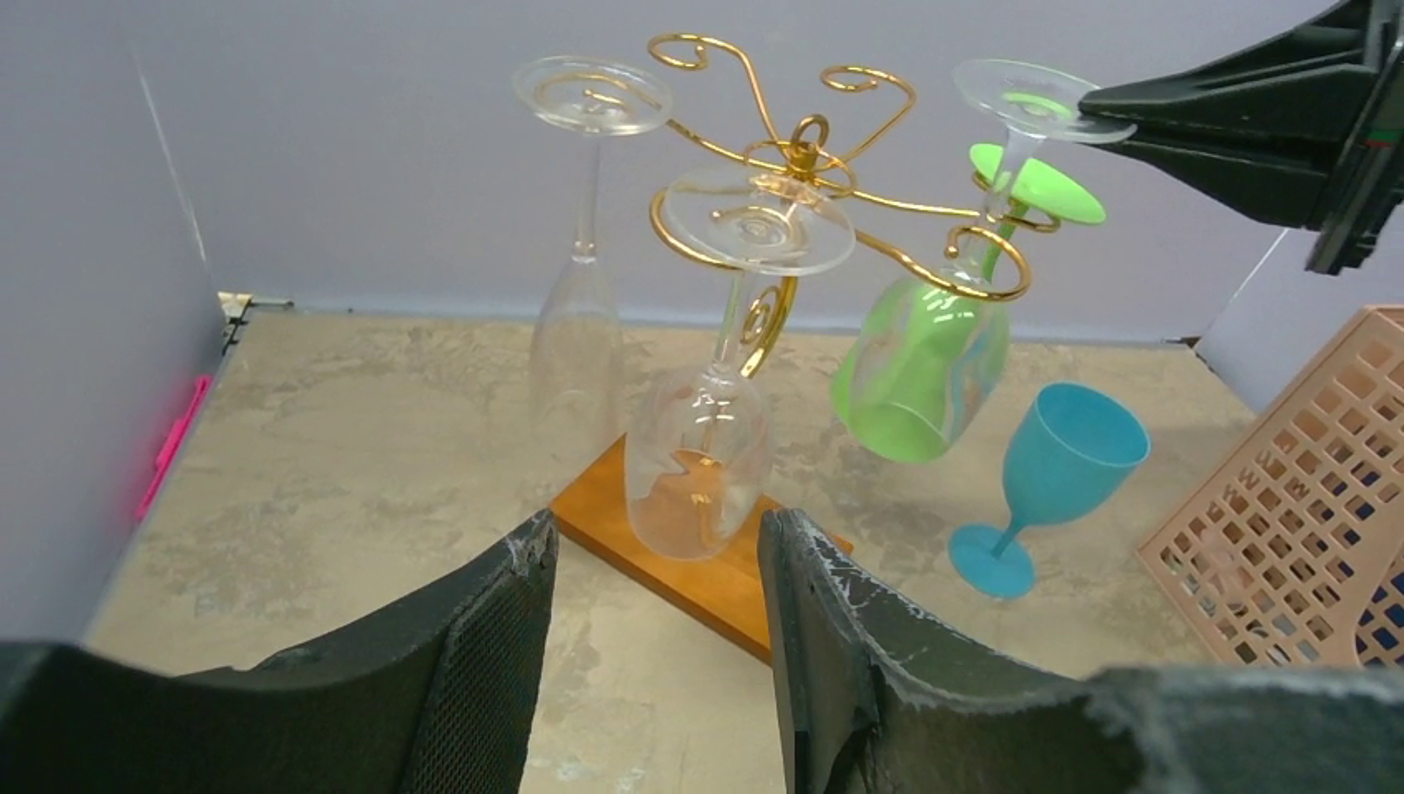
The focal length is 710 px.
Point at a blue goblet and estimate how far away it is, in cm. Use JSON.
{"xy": [1050, 470], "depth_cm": 48.7}
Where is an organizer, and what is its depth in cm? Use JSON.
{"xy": [1274, 558], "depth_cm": 51.9}
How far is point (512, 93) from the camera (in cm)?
60.9
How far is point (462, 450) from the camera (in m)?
0.591
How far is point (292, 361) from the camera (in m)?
0.633
